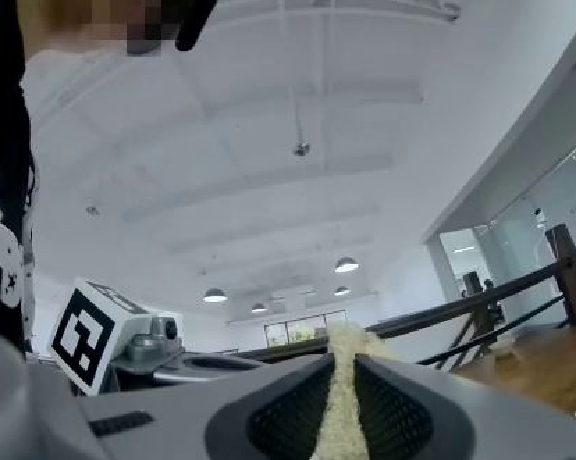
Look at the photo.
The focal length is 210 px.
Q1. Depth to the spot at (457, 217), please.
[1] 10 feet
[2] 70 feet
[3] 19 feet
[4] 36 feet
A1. [1] 10 feet

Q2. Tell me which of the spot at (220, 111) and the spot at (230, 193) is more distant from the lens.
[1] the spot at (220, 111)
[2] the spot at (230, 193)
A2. [2] the spot at (230, 193)

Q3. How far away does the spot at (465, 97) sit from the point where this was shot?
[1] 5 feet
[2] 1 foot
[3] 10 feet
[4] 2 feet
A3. [1] 5 feet

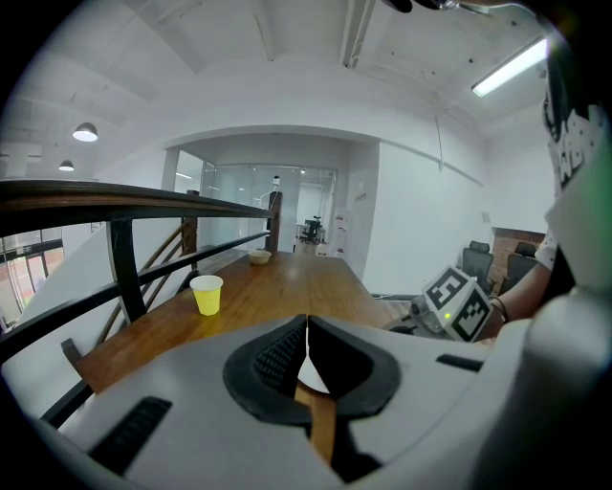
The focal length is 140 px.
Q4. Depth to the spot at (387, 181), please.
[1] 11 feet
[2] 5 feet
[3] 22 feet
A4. [2] 5 feet

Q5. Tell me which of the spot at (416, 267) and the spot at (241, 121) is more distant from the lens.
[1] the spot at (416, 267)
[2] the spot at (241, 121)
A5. [1] the spot at (416, 267)

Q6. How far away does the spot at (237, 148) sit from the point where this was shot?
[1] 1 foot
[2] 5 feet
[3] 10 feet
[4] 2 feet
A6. [3] 10 feet

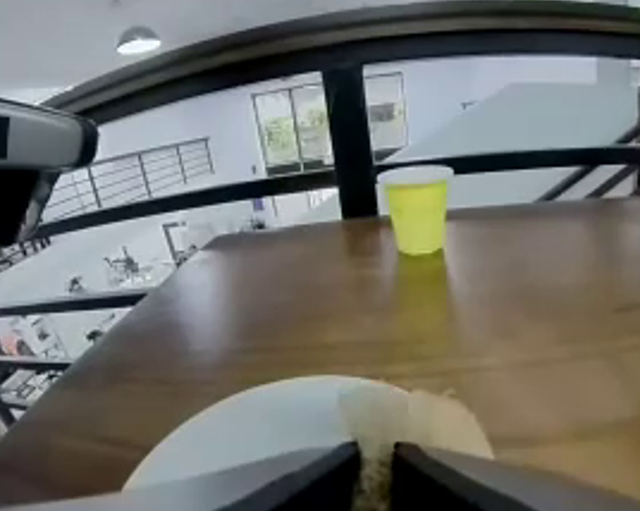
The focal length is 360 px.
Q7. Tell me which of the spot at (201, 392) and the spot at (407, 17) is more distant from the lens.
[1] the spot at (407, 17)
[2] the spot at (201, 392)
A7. [1] the spot at (407, 17)

